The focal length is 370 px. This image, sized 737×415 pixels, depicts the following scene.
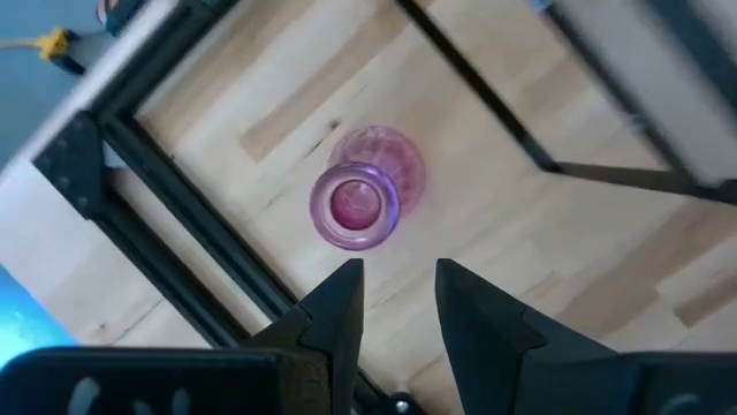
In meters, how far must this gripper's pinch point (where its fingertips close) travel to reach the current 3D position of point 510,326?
0.045

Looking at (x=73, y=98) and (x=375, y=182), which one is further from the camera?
(x=73, y=98)

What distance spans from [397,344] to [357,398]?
0.057 metres

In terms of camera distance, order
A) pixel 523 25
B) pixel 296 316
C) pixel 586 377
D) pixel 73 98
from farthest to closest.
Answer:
pixel 73 98
pixel 523 25
pixel 296 316
pixel 586 377

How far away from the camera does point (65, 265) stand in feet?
1.044

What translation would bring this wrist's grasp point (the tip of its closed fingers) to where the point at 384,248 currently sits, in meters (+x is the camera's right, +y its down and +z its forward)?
(0.000, 0.010, 0.183)

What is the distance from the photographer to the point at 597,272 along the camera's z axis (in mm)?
282

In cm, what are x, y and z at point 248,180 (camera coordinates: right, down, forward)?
(-9.6, -2.4, 29.3)

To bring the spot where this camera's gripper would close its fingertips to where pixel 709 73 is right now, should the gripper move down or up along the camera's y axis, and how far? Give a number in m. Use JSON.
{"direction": "up", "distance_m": 0.053}

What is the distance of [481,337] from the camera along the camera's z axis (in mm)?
73

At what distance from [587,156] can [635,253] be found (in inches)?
3.25

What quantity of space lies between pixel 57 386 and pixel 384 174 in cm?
11.3

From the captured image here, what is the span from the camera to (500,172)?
0.274m

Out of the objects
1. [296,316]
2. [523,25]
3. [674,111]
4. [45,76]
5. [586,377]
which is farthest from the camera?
[45,76]

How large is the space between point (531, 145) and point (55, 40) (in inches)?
58.73

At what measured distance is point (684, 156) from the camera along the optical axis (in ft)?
0.414

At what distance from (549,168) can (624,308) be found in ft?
0.411

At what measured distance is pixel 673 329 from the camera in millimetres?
285

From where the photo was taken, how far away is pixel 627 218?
27.2 centimetres

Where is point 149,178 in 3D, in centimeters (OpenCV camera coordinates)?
(-16.7, -2.5, 27.9)

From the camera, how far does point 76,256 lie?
1.035 feet

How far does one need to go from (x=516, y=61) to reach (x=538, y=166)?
0.076 metres

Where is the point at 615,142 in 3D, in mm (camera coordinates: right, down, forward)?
(174, -49, 264)

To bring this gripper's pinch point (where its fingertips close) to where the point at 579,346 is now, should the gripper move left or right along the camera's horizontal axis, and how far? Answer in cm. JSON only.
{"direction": "right", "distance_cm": 2.3}

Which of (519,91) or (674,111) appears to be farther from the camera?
(519,91)

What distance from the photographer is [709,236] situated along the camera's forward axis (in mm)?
270
